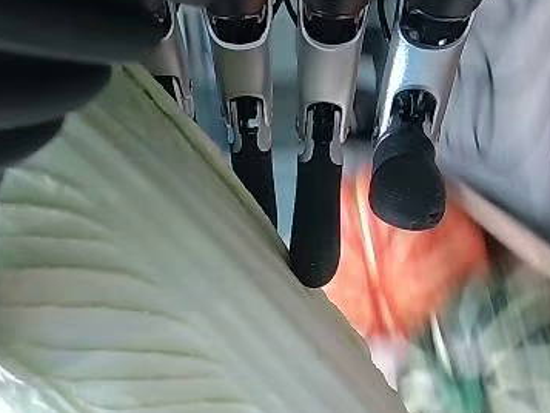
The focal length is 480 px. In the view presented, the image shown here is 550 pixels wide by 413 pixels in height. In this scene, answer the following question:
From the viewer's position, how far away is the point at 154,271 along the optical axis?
9.8cm

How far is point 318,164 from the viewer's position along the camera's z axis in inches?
5.16

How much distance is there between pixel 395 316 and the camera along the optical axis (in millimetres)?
577

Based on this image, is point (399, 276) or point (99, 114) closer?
point (99, 114)

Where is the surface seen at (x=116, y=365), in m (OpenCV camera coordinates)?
(-0.032, 0.032, 0.095)

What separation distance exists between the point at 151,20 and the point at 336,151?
7.8 cm

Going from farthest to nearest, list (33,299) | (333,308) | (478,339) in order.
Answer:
(478,339) → (333,308) → (33,299)

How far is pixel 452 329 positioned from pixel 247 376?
17.65 inches

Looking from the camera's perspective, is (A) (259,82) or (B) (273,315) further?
(A) (259,82)

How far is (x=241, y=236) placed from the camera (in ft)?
0.35

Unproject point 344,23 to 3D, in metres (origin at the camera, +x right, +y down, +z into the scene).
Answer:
(0.017, -0.044, 0.124)

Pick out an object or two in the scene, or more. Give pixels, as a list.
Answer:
- cabbage (204, 375)

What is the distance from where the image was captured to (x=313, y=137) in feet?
0.45

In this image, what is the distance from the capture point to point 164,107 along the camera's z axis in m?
0.10

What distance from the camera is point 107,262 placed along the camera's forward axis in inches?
3.76

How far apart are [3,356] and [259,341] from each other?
50mm

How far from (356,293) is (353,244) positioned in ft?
0.21

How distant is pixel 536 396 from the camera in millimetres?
398
